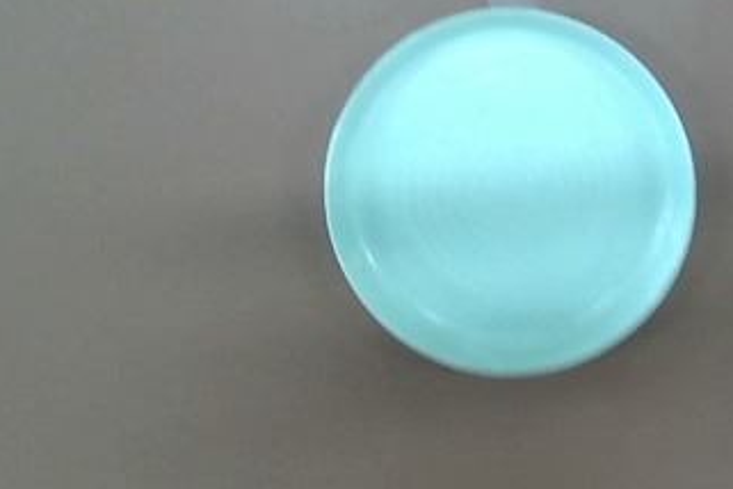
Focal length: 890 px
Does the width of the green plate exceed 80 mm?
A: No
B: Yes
B
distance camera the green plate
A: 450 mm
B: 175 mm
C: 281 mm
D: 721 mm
A
